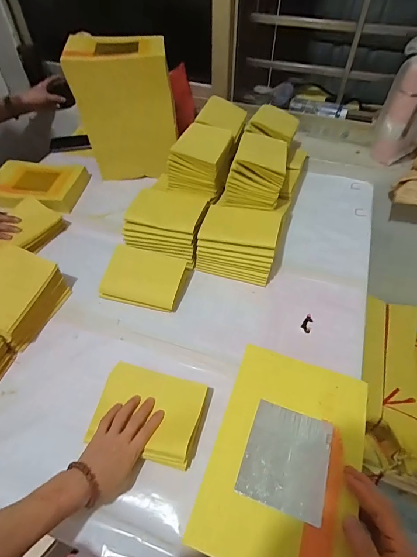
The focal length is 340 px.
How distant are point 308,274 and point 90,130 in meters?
0.686

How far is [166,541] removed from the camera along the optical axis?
1.522ft

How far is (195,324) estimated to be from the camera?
706 millimetres

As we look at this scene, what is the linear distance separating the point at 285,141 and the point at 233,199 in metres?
0.195

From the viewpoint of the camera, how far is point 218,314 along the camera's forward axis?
0.721 meters

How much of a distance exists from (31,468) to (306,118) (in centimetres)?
110.9

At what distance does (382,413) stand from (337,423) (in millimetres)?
780

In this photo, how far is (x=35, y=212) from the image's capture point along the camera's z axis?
0.872 m

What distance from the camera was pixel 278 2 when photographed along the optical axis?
6.685ft

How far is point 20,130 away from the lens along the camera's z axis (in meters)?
1.283

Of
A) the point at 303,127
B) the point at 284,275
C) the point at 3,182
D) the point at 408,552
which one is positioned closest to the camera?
the point at 408,552

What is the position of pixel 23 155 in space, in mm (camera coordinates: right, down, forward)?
(-739, -489, 1346)

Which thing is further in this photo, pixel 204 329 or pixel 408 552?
pixel 204 329

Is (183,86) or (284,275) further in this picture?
(183,86)

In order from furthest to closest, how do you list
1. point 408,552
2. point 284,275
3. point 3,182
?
point 3,182 > point 284,275 > point 408,552

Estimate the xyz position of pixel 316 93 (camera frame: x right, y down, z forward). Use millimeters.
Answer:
(382, -650, 1186)

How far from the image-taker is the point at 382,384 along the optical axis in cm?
107.5

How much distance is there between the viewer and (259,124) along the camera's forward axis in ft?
2.725

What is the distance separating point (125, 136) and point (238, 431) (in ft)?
2.720

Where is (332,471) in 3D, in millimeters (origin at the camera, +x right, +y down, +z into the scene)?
(132, 206, 361)

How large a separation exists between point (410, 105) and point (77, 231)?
94.1 cm

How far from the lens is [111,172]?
1015 mm

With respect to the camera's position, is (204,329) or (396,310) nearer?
(204,329)
